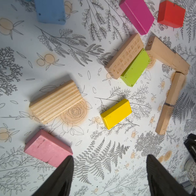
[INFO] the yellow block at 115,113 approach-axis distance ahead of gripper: 10.2 centimetres
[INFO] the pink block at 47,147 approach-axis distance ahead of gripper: 4.4 centimetres
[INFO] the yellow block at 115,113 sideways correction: right 1.3 centimetres
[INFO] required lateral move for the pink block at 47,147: left
